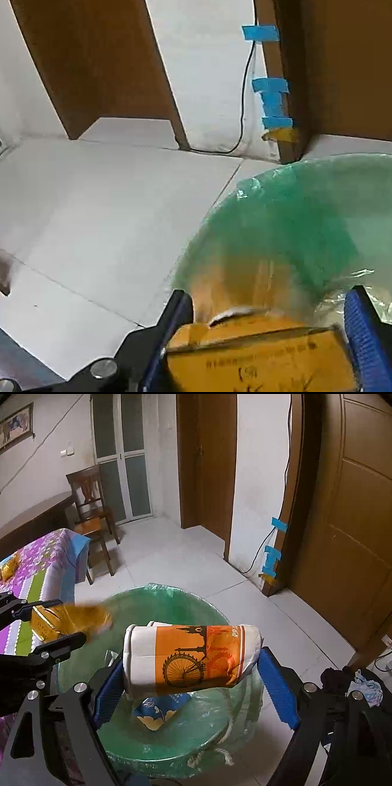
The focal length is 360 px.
The crumpled yellow cardboard carton at pixel (261, 379) lies at roughly 85 mm from the camera.
The estimated depth of point (342, 389) from the camera is 80 mm.
Along the camera's viewing axis, point (128, 192) is 1596 mm out.
Depth comparison of point (208, 382) and point (200, 88): the farther is point (200, 88).
Looking through the camera, point (371, 52) is about 1139 mm away.
